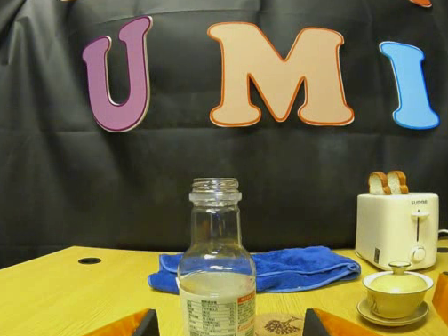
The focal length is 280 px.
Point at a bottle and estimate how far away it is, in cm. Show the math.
Position in the image: (216, 267)
Edges: (178, 280), (255, 280)
Span in the image = 255 - 178 = 77 px
Real span ≈ 5.4 cm
Distance from the camera = focal length · real span / span in the image = 280 · 5.4 / 77 = 19.6 cm
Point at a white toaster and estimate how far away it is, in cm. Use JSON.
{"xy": [397, 218], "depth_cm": 42.6}
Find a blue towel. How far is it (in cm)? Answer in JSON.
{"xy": [294, 268], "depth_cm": 45.9}
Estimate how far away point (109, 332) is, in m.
0.11
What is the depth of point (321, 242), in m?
0.65
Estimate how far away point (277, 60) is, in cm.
58.4
